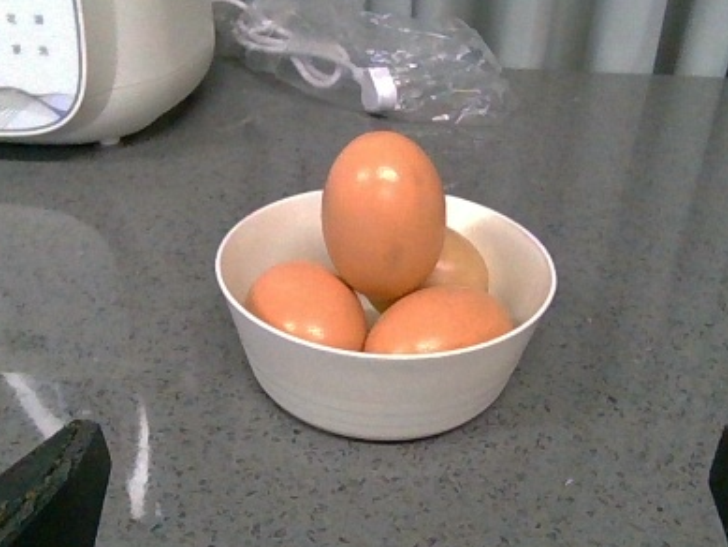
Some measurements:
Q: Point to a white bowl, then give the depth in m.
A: (382, 390), 0.23 metres
